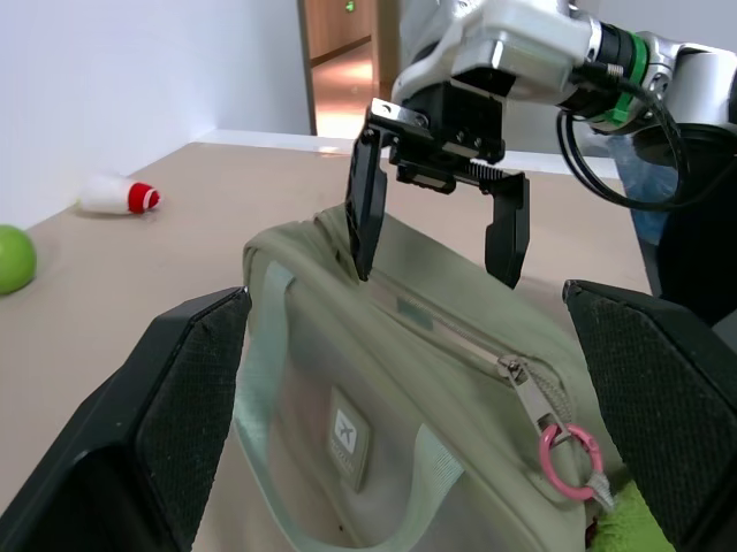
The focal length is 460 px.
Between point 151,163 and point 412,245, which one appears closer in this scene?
point 412,245

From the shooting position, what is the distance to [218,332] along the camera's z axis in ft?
0.279

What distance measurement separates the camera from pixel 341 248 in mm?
245

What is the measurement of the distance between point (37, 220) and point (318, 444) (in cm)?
60.2

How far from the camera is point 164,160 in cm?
81.0

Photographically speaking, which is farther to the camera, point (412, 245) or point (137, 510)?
point (412, 245)

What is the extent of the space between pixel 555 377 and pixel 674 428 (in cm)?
12.3

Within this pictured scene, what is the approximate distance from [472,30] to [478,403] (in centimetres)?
15.3

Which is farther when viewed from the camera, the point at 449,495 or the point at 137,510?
the point at 449,495

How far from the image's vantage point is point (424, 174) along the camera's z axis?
0.876ft

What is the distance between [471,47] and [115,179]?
559mm

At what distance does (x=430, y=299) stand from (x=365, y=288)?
0.111ft

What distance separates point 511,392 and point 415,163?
139 mm

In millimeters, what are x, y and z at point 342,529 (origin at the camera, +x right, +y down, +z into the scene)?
(-14, 137, 245)

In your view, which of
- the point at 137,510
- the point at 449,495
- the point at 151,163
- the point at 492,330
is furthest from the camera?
the point at 151,163

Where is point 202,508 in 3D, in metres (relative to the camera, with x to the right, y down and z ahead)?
(-0.027, 0.038, 0.074)

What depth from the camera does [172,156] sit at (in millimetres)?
816

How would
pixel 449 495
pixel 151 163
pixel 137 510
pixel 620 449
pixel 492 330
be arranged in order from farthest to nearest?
pixel 151 163, pixel 492 330, pixel 449 495, pixel 620 449, pixel 137 510

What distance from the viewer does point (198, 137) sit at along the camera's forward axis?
36.09 inches

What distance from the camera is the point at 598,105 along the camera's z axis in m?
0.261

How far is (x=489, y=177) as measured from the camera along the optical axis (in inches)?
10.85

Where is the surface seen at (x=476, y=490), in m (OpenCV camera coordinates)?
(0.036, 0.072, 0.153)

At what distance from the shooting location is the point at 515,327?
219mm
